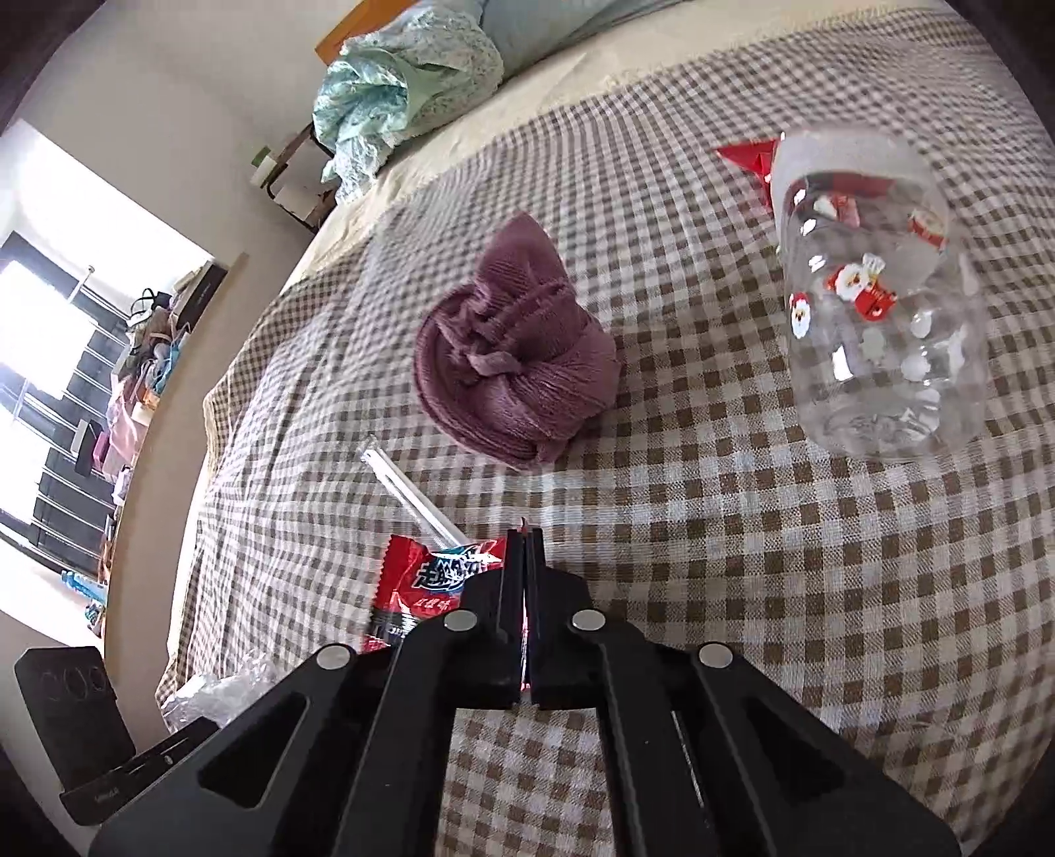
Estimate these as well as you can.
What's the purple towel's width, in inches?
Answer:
2.7 inches
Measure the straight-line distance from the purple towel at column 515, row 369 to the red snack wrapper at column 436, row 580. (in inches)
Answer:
About 3.2 inches, straight-line.
